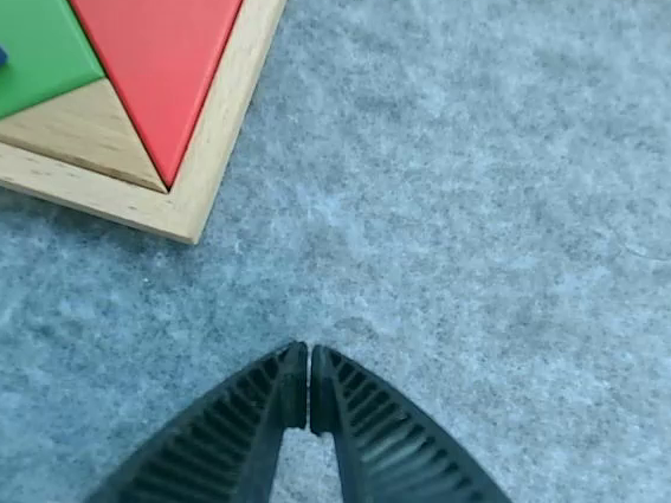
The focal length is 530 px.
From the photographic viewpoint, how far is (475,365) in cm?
14.6

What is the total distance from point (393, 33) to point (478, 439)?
12.1 centimetres

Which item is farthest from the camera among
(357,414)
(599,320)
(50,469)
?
(599,320)

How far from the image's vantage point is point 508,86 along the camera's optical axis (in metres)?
0.17

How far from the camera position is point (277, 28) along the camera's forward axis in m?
0.16

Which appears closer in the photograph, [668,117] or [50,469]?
[50,469]

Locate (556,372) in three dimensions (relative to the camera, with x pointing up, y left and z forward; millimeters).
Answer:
(-34, -62, 149)

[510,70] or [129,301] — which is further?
[510,70]

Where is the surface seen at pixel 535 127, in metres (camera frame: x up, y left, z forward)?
(0.038, -0.061, 0.164)

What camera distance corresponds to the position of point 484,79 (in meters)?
0.17

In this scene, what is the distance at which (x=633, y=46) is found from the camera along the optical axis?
0.575 ft

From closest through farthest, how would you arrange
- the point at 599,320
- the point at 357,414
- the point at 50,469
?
the point at 357,414, the point at 50,469, the point at 599,320

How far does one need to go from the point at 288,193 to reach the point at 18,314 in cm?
7.4

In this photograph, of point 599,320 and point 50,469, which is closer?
point 50,469

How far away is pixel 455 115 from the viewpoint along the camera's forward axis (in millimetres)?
161

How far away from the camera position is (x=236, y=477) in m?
0.09

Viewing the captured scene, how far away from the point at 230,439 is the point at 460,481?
0.130 feet

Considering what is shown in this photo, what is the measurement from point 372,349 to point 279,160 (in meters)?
0.06

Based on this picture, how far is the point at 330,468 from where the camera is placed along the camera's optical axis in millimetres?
135

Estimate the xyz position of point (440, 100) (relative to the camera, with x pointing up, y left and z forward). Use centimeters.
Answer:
(4.6, -3.2, 16.2)

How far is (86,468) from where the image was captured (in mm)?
127

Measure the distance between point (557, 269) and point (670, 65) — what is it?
0.08 meters

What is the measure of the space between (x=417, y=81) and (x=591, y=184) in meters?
0.06
